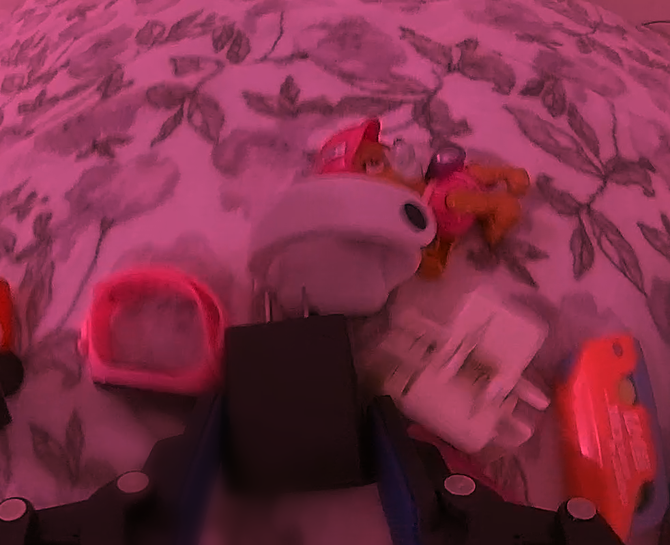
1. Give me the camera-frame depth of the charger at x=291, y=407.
10.8 cm
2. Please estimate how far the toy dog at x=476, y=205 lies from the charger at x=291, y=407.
9.2 cm
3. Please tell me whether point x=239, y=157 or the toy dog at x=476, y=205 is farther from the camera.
Point x=239, y=157
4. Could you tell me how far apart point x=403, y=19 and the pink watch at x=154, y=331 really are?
24.8 cm
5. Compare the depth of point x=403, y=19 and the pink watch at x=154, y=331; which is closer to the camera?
The pink watch at x=154, y=331
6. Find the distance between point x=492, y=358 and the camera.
9.9 cm
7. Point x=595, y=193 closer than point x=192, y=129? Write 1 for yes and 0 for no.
1
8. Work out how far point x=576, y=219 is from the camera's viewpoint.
16.6 cm
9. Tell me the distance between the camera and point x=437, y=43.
23.0 cm
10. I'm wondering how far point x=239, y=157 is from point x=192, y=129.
3.8 cm
